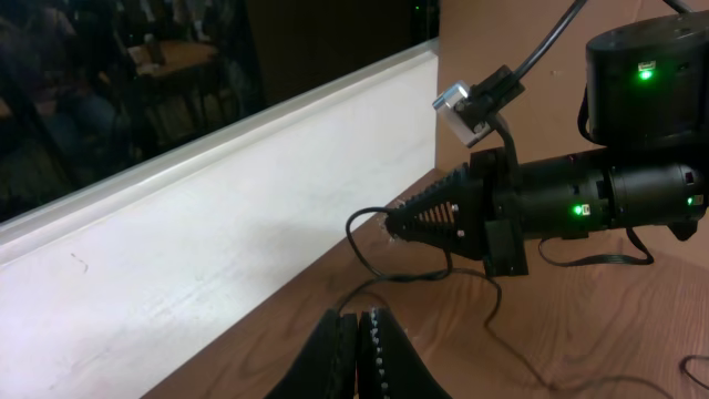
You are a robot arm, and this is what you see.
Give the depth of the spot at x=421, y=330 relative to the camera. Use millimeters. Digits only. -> 708
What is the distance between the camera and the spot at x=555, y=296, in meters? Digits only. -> 0.749
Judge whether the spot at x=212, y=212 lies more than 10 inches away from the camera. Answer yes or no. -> yes
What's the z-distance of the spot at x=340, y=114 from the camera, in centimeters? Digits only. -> 76.5
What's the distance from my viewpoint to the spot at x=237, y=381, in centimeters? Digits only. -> 65.3
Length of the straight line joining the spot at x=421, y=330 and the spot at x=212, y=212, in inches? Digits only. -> 17.8
